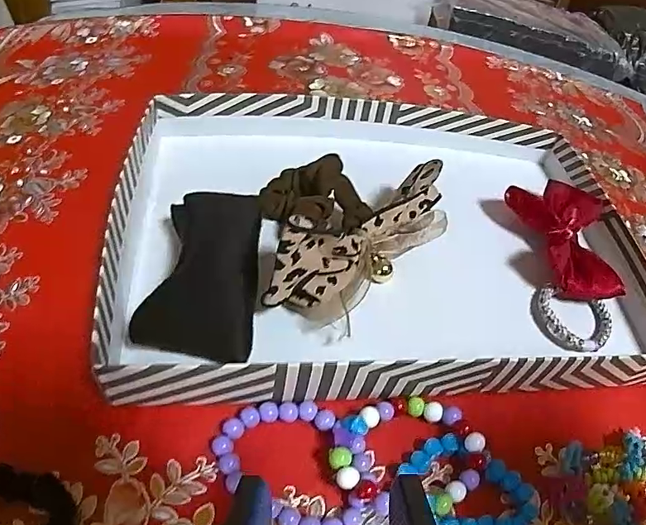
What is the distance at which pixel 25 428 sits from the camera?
20.4 cm

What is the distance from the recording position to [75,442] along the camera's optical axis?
8.03 inches

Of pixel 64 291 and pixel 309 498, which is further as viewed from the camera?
pixel 64 291

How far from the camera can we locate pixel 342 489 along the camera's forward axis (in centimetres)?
19.6

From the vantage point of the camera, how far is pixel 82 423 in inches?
8.30

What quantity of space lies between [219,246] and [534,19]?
713mm

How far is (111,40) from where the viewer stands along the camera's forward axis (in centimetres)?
50.2

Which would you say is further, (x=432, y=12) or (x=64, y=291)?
(x=432, y=12)

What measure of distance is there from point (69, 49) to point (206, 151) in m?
0.292

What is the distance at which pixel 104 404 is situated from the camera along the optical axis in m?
0.219

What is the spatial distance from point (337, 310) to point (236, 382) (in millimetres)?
75

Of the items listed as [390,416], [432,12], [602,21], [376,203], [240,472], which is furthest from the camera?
[602,21]

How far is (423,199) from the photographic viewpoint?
0.320 m

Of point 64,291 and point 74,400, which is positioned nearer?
point 74,400

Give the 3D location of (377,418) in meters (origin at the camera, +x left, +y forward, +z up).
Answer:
(-0.025, 0.221, -0.070)

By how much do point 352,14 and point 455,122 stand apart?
1.100 feet

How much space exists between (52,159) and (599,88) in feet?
2.146

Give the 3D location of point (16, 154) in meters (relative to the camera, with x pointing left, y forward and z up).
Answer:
(0.240, 0.348, 0.097)

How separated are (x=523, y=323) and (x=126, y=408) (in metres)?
0.226

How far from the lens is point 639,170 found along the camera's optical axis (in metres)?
0.473

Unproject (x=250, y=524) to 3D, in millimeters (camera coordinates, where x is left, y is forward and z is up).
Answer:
(16, 95, -54)

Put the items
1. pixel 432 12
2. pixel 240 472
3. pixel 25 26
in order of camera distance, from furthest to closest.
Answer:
pixel 432 12, pixel 25 26, pixel 240 472

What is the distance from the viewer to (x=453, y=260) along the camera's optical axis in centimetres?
31.4
